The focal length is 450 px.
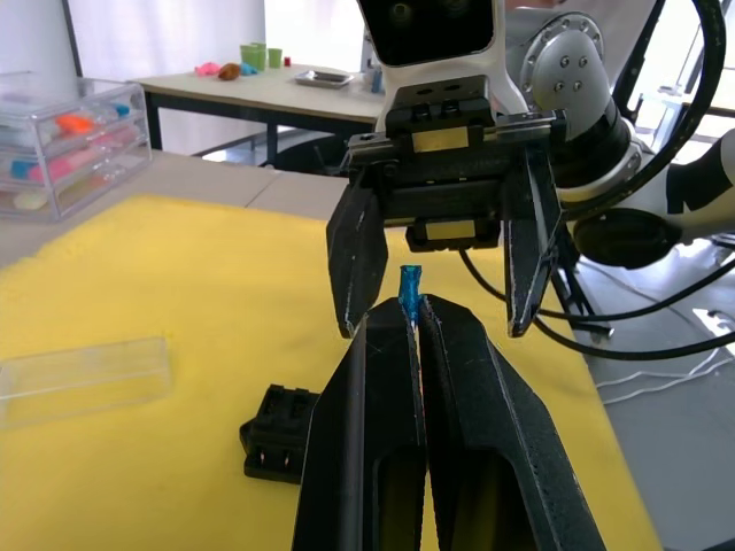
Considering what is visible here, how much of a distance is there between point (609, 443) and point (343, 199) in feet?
0.797

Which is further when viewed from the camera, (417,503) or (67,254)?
(67,254)

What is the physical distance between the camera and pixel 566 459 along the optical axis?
0.060m

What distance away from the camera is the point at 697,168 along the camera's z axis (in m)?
0.280

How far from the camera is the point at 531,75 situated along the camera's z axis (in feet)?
0.718

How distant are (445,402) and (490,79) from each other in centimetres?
14.0

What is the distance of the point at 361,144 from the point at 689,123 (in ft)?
0.415

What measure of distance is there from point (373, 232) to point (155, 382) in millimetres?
210

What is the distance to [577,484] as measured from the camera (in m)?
0.058

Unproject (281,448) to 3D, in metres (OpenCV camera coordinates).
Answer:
(-0.042, 0.092, 0.234)

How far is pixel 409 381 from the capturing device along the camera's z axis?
0.068 metres

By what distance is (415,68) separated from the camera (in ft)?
0.534

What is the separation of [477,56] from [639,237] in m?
0.202

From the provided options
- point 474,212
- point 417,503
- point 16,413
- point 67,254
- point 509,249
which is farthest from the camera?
point 67,254

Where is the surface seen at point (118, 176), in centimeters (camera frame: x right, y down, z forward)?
(-33.7, -13.3, 62.2)

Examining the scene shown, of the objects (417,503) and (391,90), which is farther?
(391,90)

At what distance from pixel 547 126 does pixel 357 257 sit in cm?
7.5

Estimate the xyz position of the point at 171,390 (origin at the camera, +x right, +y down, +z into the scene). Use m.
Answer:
(-0.121, 0.076, 0.286)

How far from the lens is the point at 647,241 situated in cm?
29.2

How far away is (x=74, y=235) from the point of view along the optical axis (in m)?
0.465

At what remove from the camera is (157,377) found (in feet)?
0.965

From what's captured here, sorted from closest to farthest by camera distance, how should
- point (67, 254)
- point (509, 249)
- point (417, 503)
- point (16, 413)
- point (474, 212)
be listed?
point (417, 503) → point (509, 249) → point (474, 212) → point (16, 413) → point (67, 254)

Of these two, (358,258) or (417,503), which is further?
(358,258)
